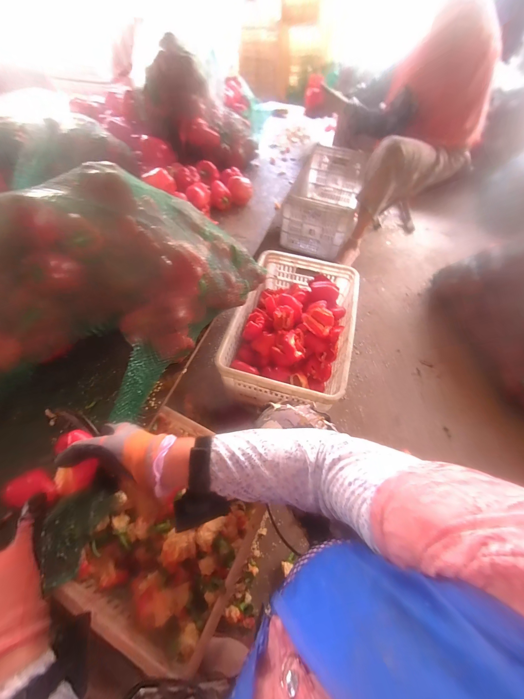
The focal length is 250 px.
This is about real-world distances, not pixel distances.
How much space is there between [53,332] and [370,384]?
100.8 cm

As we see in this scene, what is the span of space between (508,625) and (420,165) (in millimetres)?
1393

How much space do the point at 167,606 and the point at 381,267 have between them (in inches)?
56.94

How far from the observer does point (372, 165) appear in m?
0.988

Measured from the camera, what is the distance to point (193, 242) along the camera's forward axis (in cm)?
54.1

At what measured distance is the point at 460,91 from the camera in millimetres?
929

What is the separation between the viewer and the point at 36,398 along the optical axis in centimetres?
56.1

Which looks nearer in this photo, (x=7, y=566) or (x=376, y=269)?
(x=7, y=566)

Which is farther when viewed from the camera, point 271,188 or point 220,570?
point 271,188

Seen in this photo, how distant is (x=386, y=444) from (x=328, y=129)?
1654 millimetres

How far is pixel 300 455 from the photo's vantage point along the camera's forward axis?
31.2 cm

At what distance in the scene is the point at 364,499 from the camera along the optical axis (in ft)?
0.759

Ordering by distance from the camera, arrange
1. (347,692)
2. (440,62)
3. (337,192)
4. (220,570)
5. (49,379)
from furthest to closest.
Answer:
(337,192) → (440,62) → (49,379) → (220,570) → (347,692)

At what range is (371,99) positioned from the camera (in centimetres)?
117.7

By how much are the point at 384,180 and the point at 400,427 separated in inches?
37.66

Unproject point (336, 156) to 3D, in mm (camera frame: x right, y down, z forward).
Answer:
(409, -1058, 1383)

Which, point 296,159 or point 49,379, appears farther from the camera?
point 296,159

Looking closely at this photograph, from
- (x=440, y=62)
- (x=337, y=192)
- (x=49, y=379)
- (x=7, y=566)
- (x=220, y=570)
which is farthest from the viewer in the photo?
(x=337, y=192)

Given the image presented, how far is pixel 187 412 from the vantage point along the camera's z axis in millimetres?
875

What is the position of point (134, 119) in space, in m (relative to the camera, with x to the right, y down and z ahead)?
(-0.532, -0.962, 1.056)

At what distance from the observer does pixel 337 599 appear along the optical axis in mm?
200

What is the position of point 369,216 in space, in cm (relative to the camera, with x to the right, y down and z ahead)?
(47.3, -58.5, 111.0)

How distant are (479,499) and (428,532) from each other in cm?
3.9
